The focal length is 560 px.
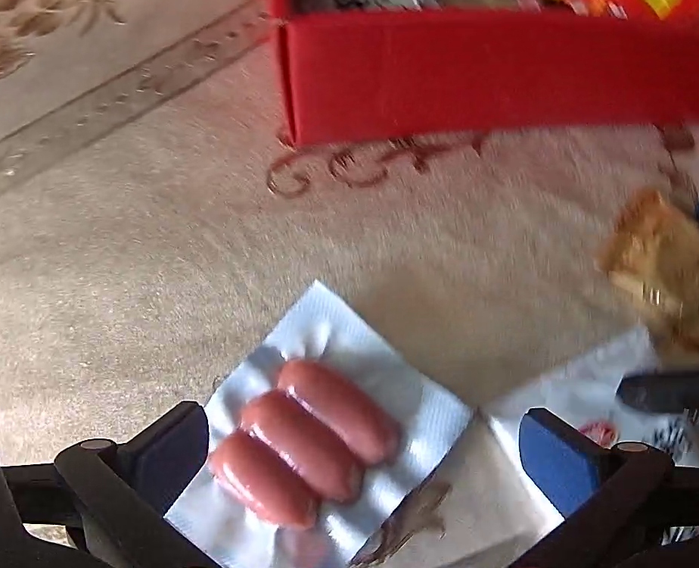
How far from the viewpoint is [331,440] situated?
0.17 meters

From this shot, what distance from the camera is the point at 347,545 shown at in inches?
6.46

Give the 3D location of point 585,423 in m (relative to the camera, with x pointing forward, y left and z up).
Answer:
(0.179, -0.081, -0.048)

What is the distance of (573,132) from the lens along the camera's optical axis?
23.4cm

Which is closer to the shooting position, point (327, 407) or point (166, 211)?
point (327, 407)

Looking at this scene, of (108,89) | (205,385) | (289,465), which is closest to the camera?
(289,465)

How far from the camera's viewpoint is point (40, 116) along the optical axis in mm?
233

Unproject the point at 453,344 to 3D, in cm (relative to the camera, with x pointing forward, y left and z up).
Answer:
(19.7, -3.6, -2.1)

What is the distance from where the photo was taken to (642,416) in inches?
6.91

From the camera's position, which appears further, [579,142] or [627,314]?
[579,142]

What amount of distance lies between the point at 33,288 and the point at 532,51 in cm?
20.9

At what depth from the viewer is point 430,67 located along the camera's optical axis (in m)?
0.19

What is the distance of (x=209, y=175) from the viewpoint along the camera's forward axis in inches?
8.69

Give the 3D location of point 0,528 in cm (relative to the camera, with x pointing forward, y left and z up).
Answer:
(6.4, 5.0, -3.4)

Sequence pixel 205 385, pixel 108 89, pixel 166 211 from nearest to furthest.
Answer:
pixel 205 385, pixel 166 211, pixel 108 89

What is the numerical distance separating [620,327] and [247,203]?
0.15m

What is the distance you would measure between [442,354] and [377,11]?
0.12m

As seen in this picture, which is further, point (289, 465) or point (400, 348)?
point (400, 348)

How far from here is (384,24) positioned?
16.7 cm

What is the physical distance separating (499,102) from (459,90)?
0.065 ft

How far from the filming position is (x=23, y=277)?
201 millimetres

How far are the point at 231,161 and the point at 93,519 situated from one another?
17.2cm

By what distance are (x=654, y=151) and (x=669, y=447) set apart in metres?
0.14
